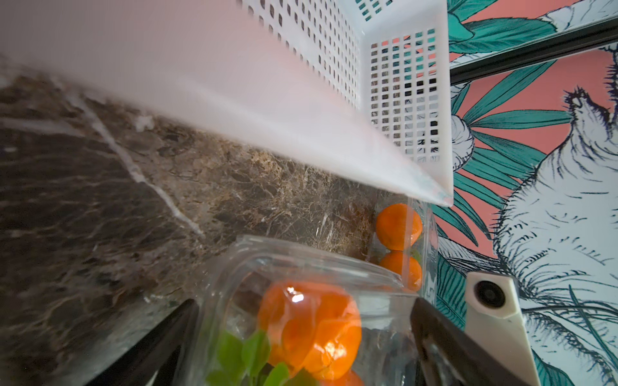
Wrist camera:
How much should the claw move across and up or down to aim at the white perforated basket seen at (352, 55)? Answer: Right by 65 millimetres and up by 104 millimetres.
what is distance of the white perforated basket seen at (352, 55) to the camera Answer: 283 millimetres.
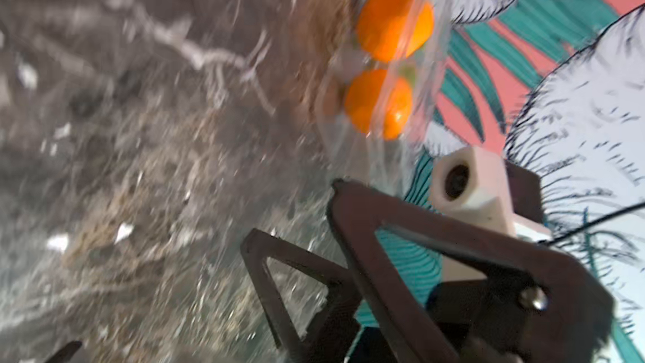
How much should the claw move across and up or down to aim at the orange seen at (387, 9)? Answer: Right by 96 millimetres and up by 42 millimetres.
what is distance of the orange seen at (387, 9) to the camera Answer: 309 millimetres.
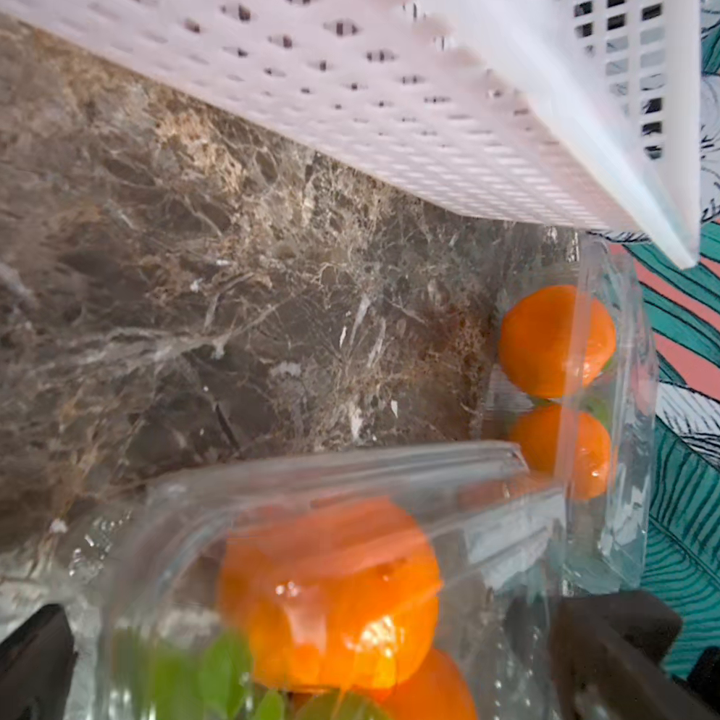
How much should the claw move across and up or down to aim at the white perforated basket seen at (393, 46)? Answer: Right by 16 millimetres and up by 94 millimetres.
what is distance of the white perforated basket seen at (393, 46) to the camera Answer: 89 millimetres.
